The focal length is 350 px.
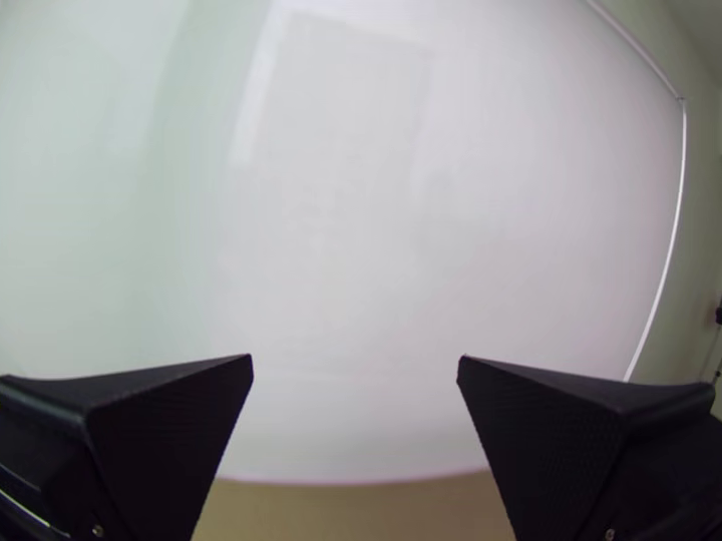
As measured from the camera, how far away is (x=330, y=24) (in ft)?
1.365

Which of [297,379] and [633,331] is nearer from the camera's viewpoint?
[297,379]

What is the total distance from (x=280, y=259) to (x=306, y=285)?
0.179ft

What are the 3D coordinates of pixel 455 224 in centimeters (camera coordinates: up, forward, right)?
(7.5, 55.4, 15.6)

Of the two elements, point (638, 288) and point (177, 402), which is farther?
point (638, 288)

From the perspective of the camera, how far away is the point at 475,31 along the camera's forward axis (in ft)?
1.548

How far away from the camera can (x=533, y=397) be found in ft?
0.216

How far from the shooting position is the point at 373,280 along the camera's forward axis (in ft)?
1.763

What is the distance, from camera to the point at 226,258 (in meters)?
0.466

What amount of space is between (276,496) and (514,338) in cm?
56.8

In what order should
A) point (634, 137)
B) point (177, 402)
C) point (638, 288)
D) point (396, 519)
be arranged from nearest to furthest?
1. point (177, 402)
2. point (396, 519)
3. point (634, 137)
4. point (638, 288)

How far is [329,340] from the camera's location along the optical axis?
54.2 centimetres

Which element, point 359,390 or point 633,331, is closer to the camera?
point 359,390

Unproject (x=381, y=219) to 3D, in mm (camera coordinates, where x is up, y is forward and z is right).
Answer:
(76, 517, 31)

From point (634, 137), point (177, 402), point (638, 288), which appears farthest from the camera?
point (638, 288)

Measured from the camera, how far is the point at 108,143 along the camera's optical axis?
37.3cm

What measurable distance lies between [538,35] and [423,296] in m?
0.574

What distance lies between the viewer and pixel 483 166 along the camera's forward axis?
21.33 inches

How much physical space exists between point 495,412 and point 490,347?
2.018ft

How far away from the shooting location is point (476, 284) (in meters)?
0.596

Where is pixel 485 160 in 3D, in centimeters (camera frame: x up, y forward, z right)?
(18.6, 54.1, 21.1)

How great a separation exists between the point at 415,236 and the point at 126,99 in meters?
0.491

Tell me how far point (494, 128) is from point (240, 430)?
0.687m
